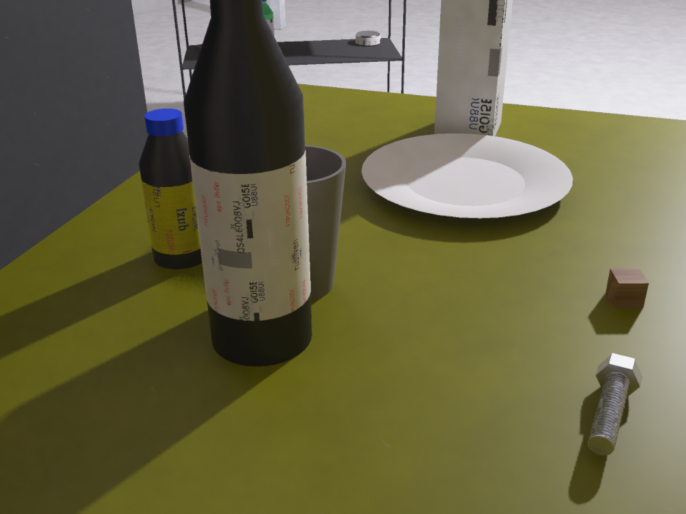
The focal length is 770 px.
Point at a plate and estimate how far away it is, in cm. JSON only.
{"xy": [466, 175], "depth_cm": 82.5}
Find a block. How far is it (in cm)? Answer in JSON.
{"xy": [627, 288], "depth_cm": 60.0}
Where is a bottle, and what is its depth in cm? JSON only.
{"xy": [169, 191], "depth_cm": 63.2}
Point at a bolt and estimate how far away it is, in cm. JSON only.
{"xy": [612, 400], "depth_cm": 48.4}
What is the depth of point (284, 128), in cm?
47.2
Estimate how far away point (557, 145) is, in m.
0.907
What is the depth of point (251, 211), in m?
0.488
